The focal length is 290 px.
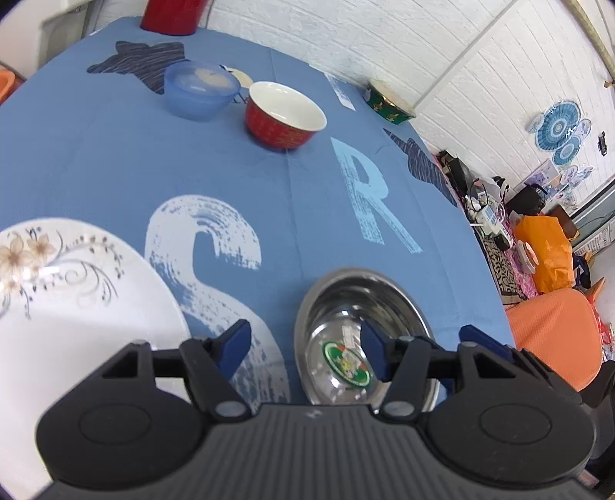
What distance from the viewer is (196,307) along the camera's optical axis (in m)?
0.198

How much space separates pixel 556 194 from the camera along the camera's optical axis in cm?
130.8

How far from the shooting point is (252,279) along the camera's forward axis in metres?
0.237

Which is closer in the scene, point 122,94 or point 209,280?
point 209,280

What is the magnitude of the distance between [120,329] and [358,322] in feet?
0.675

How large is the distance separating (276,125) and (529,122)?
1167 mm

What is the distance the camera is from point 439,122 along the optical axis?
2.831 feet

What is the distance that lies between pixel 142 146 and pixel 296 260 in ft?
0.664

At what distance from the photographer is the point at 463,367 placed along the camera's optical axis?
0.248 ft

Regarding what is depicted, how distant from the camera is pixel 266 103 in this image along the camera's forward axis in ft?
1.128

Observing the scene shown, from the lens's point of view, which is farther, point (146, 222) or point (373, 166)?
point (373, 166)

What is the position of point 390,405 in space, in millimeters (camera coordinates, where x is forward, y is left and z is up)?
(61, -18, -36)

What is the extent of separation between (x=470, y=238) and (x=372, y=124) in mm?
329

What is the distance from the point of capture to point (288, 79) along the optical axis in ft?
1.656

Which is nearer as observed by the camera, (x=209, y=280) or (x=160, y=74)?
(x=209, y=280)

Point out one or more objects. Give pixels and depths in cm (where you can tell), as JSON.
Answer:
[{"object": "white floral plate", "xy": [69, 307]}, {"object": "orange chair", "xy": [554, 334], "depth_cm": 64.8}, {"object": "steel bowl", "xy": [346, 300], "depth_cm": 25.5}, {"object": "blue tablecloth", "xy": [300, 200], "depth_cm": 32.0}, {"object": "red bowl", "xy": [284, 115]}, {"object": "green bowl", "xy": [388, 102], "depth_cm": 62.5}]

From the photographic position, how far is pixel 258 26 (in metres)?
0.529

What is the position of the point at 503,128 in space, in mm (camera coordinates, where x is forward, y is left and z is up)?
(889, -748, 511)
